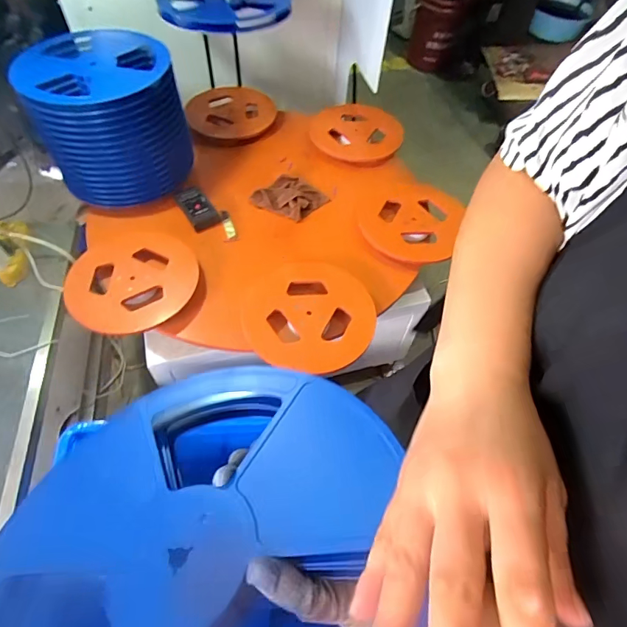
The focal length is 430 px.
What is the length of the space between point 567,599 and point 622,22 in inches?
11.83

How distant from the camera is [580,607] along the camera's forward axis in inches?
7.21

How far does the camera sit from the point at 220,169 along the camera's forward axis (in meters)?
1.213

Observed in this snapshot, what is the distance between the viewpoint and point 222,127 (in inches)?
49.43

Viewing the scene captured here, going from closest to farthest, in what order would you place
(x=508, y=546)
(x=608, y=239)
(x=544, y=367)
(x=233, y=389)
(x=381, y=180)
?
(x=508, y=546)
(x=608, y=239)
(x=544, y=367)
(x=233, y=389)
(x=381, y=180)

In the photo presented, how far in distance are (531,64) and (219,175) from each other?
6.377ft

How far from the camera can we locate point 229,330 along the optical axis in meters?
0.875

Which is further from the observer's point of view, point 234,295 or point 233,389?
point 234,295

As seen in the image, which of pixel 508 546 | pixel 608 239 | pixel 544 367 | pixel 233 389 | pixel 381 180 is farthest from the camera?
pixel 381 180

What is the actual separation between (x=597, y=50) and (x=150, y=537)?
1.382ft

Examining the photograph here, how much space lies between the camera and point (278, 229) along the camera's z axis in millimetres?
1055

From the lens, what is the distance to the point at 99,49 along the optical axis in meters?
0.984

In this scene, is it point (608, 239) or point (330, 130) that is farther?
point (330, 130)

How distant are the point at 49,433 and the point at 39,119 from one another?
2.907 feet

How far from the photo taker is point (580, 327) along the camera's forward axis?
22.6 cm

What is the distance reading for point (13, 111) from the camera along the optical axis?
1734mm

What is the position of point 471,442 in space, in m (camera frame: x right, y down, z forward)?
(0.077, 0.063, 0.208)

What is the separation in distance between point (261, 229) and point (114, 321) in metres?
0.406

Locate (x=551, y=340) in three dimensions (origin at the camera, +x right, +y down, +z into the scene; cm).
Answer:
(13.7, 1.6, 24.6)

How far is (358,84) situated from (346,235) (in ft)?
2.363

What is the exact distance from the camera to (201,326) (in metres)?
0.878

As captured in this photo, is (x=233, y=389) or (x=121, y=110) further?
(x=121, y=110)

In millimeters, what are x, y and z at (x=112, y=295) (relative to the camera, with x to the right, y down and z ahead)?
(-424, -37, 893)
